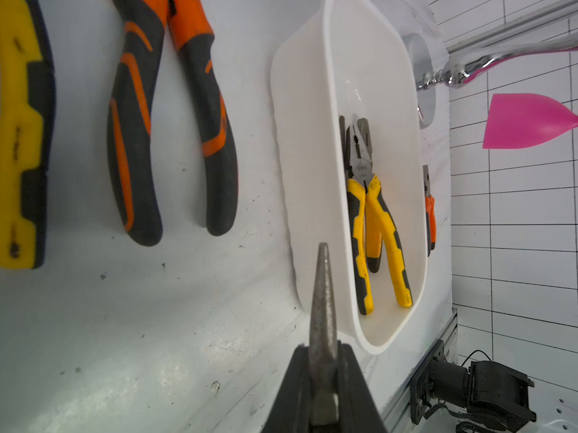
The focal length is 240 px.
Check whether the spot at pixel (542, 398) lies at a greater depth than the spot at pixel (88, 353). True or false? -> true
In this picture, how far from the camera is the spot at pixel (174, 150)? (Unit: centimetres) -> Somewhere near 14.2 centimeters.
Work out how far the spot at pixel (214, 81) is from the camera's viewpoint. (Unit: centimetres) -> Looks like 14.0 centimeters.
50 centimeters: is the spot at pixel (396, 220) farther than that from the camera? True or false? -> false
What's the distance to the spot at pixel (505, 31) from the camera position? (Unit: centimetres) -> I'd say 54.6 centimeters.
